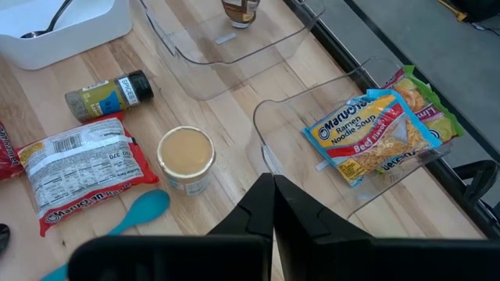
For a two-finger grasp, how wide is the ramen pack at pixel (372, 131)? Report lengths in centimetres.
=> 13.3 centimetres
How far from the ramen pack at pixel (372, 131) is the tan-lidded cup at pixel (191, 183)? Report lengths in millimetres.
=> They're about 250 millimetres apart.
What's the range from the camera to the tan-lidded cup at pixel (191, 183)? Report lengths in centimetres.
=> Somewhere near 27.5 centimetres.
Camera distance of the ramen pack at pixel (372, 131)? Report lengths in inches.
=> It's about 13.7 inches away.
